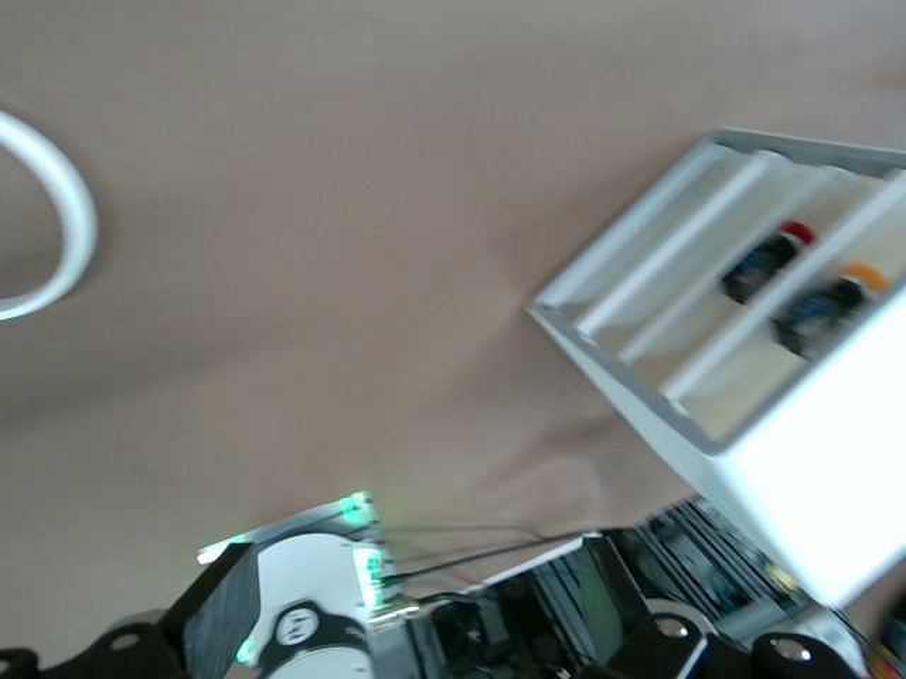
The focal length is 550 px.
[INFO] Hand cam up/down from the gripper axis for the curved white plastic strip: Up.
